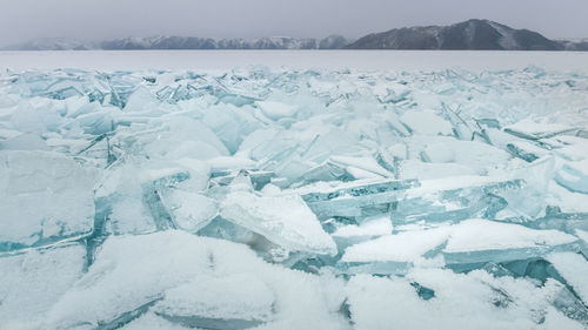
Operator: Can you estimate how long the large tilted ice slab at 454,246 is?
Robot: 3.8 ft end to end.
Operator: In three-dimensional space, how far apart are the large tilted ice slab at 454,246 and the ice chunk at 500,242?
Robot: Estimated: 0.8 ft.
